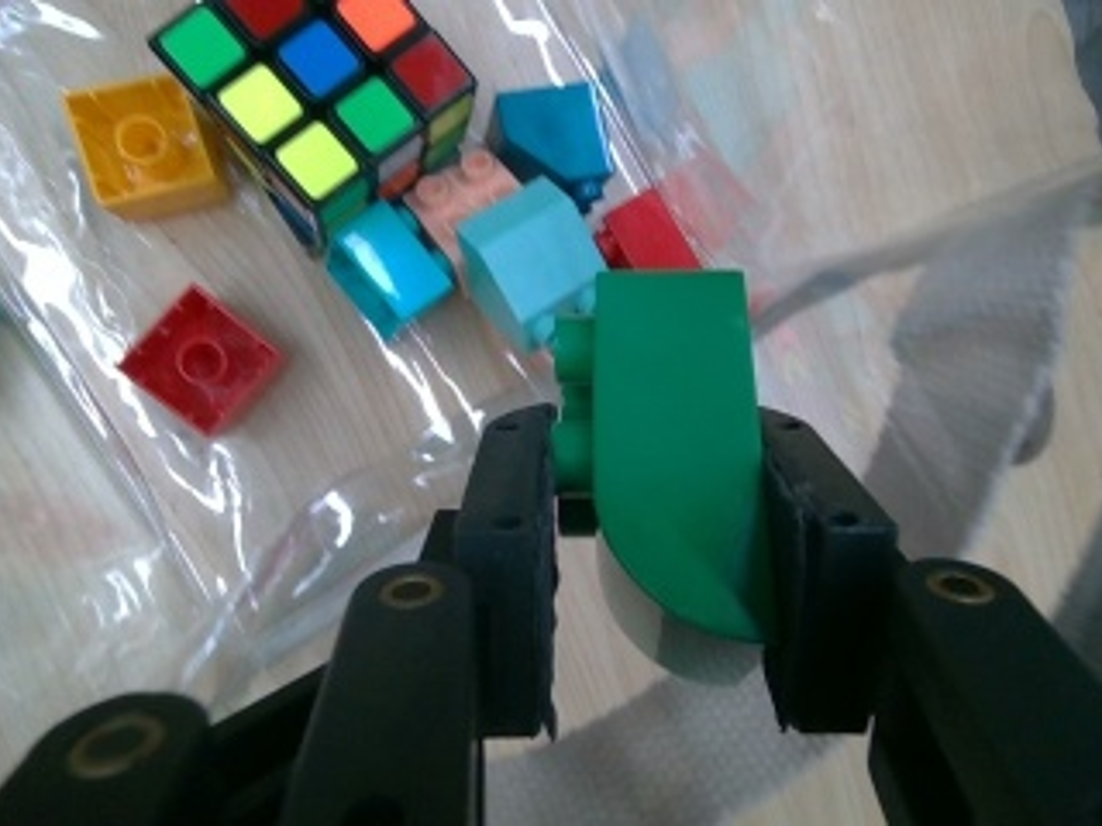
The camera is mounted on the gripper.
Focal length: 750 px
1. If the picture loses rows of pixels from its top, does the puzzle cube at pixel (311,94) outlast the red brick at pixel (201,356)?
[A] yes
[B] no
B
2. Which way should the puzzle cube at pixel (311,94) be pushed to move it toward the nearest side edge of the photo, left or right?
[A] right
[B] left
B
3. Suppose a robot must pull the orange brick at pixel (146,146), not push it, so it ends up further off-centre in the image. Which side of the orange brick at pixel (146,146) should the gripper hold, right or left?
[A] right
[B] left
B
